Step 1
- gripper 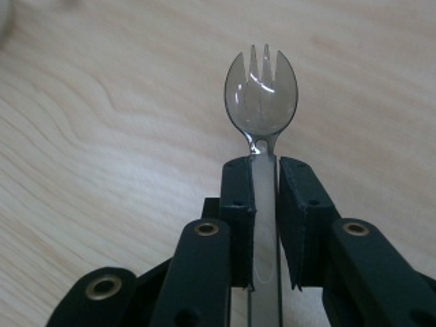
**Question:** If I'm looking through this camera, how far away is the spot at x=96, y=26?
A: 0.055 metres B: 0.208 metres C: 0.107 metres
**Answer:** B

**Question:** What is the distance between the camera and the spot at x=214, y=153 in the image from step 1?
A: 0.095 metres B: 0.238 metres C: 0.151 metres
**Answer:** C

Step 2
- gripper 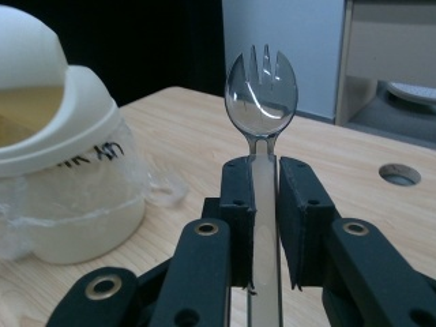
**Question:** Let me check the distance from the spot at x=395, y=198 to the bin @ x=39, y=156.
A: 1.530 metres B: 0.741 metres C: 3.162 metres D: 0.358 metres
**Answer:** D

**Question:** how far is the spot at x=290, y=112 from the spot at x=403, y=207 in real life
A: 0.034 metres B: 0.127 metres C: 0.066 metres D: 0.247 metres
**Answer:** D

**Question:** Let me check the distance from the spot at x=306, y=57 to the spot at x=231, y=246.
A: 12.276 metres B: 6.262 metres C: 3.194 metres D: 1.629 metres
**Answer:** D

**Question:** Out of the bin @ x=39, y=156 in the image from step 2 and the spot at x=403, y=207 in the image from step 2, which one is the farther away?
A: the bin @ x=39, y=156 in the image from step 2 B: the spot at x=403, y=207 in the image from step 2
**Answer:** B

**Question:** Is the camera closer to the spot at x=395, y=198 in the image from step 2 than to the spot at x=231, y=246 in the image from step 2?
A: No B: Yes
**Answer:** A

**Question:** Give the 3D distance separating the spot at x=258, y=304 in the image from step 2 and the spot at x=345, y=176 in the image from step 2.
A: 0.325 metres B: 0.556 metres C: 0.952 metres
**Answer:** A

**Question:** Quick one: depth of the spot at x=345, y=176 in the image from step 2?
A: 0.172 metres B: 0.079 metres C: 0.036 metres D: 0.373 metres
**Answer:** D

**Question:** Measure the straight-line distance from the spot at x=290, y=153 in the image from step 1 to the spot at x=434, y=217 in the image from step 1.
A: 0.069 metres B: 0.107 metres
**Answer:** A

